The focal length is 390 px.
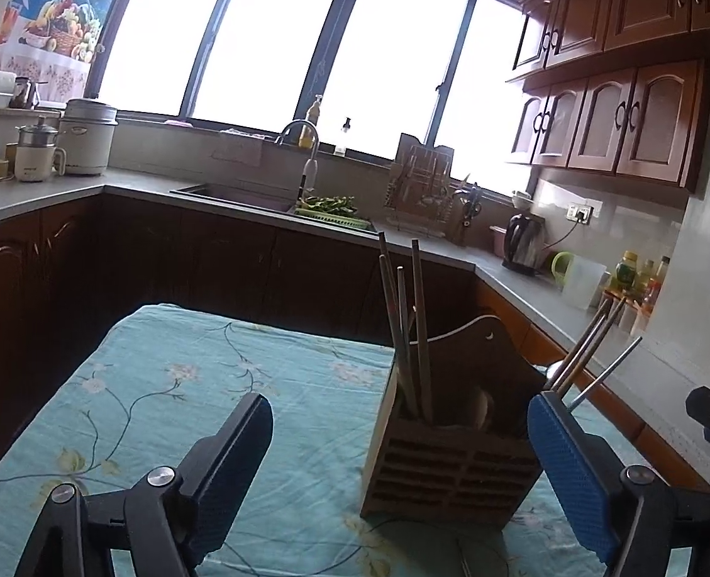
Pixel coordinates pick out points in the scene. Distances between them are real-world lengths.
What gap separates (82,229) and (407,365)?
4.656 feet

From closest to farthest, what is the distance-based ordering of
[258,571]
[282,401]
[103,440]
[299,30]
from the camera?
[258,571] → [103,440] → [282,401] → [299,30]

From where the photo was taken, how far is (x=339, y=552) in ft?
0.88

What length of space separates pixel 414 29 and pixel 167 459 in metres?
2.19

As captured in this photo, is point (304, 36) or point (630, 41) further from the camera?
point (304, 36)

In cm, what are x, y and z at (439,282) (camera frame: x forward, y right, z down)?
(143.1, 31.3, -2.4)

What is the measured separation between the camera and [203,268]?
1.36 metres

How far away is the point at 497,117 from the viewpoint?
1.95m

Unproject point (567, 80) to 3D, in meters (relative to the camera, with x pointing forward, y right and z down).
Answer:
(1.404, 0.945, -0.965)

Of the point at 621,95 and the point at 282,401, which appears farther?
the point at 621,95

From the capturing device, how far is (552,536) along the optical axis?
30.5cm

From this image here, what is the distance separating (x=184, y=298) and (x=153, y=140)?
962 mm

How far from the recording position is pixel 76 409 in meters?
0.32

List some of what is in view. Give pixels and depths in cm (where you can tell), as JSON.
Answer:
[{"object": "slatted wooden utensil holder", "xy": [451, 467], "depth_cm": 29.6}, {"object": "sink", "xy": [244, 193]}]

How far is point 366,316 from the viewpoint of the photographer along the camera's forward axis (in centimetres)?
145.0

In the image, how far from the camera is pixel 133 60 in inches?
67.05

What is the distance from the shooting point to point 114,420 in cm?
33.6

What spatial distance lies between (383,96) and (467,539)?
2015 millimetres
